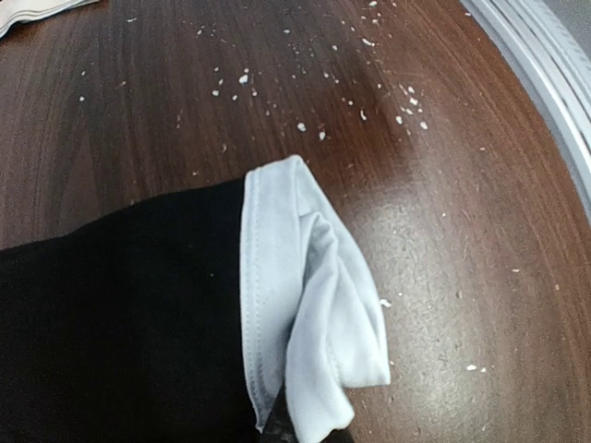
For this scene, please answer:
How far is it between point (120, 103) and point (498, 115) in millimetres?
208

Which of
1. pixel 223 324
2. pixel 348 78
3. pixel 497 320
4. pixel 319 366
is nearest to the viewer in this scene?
pixel 319 366

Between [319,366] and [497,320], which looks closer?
[319,366]

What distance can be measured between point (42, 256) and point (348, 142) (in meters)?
0.14

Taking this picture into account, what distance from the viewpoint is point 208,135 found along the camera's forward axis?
128mm

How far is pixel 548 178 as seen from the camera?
0.471ft

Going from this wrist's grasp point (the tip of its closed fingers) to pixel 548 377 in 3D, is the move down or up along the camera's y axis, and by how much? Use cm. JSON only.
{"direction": "down", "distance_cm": 2.2}

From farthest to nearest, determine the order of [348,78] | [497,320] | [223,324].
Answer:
[348,78], [497,320], [223,324]

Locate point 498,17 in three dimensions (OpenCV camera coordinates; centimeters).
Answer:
(16.8, -18.5, 18.9)

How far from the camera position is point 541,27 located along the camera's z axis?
0.652ft

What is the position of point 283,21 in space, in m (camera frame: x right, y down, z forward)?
(-0.012, -0.122, 0.153)

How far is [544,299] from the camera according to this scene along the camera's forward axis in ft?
0.40

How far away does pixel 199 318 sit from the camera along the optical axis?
98mm

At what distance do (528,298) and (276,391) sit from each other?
0.409 feet

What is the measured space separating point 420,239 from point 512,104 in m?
0.12

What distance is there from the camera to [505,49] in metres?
0.17

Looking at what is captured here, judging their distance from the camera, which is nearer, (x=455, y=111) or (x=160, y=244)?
(x=160, y=244)

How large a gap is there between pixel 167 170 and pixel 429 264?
0.384 feet

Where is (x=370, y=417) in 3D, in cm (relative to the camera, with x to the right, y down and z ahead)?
(2.6, 7.2, 10.3)

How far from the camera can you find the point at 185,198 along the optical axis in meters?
0.11

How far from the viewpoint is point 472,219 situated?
13.0cm

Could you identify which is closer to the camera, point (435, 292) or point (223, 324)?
point (223, 324)

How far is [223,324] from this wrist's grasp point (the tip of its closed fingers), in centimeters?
3.5

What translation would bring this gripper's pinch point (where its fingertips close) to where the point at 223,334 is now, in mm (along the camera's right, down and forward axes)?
(-28, -19, 3)

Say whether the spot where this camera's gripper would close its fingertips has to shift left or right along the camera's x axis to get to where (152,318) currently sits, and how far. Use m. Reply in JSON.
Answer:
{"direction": "left", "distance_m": 0.053}

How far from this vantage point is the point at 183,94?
133 mm

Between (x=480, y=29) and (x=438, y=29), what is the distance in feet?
0.16
